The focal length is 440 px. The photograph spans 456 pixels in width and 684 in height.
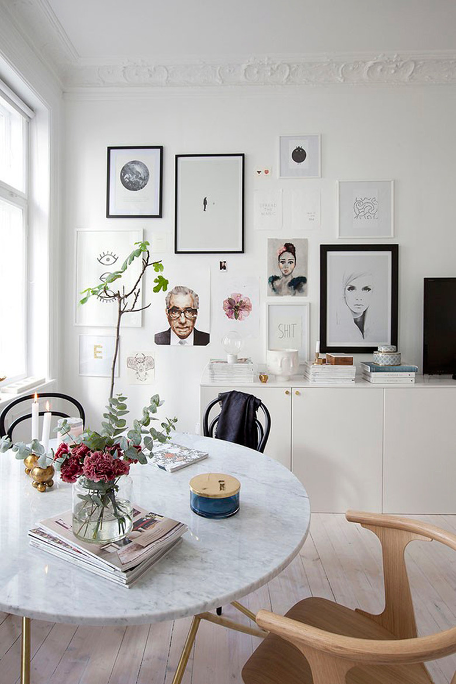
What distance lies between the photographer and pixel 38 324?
3.07 metres

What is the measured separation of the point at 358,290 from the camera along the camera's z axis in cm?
318

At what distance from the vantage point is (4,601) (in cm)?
90

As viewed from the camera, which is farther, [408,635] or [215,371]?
[215,371]

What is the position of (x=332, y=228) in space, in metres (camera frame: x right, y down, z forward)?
(0.76, -0.82, 3.20)

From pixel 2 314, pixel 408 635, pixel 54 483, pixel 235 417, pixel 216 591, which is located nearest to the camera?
pixel 216 591

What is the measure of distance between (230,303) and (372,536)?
1.78m

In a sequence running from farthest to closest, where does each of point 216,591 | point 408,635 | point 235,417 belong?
point 235,417, point 408,635, point 216,591

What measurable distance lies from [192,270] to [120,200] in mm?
736

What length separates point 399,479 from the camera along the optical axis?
2842mm

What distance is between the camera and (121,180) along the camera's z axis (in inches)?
127

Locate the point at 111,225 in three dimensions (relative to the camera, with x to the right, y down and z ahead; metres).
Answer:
(-0.85, -0.85, 3.25)

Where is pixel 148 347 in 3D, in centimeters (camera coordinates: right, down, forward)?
(-59, 4, 328)

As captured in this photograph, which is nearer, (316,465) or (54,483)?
(54,483)

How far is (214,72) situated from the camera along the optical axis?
310 cm

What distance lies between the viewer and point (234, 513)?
1.29 meters

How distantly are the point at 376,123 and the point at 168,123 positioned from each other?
4.94 feet

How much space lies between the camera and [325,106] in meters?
3.18

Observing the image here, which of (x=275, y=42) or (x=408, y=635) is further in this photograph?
(x=275, y=42)

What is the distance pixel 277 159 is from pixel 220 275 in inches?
36.6

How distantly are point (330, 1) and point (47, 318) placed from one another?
2605 millimetres

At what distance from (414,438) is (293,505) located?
1.79 metres

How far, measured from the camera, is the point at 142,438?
1205 millimetres
